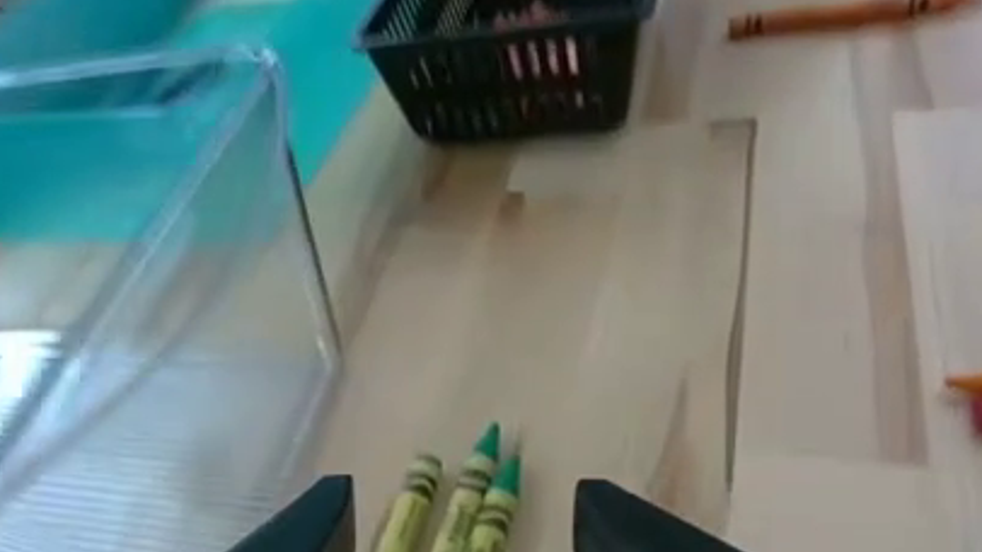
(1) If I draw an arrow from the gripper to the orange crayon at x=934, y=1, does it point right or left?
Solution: right
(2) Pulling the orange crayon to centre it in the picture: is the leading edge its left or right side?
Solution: left
